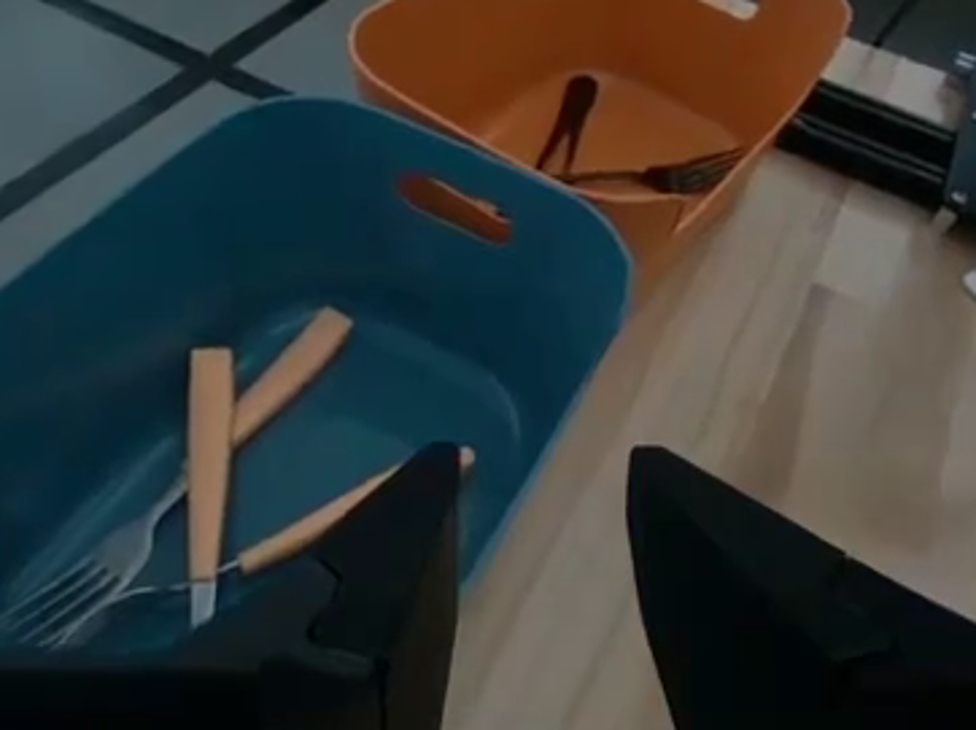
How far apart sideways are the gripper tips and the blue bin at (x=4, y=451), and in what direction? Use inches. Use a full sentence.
The left/right gap between the gripper fingers and the blue bin at (x=4, y=451) measures 7.0 inches left.
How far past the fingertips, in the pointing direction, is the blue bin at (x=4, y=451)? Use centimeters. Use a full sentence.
Along the tool axis, the blue bin at (x=4, y=451) sits beyond the tool tip by 17.8 centimeters.
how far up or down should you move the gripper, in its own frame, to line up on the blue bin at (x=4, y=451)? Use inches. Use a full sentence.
The gripper's vertical error to the blue bin at (x=4, y=451), expressed in its own frame, is 3.3 inches down.
